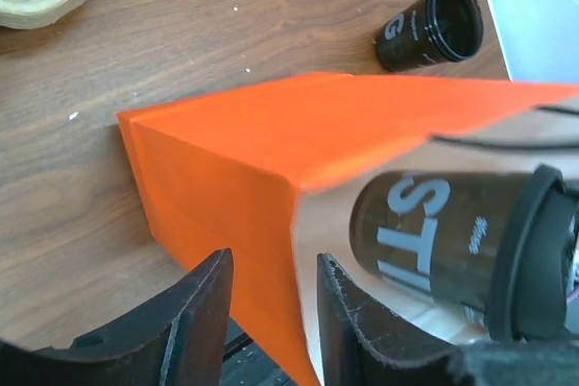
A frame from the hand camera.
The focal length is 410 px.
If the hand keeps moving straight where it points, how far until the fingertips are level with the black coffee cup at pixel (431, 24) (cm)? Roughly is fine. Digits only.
34
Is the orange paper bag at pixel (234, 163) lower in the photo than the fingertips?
no
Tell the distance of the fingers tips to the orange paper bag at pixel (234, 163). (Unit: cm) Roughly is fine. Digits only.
5
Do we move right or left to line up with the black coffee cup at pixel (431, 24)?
right
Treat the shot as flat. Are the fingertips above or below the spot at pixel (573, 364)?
above
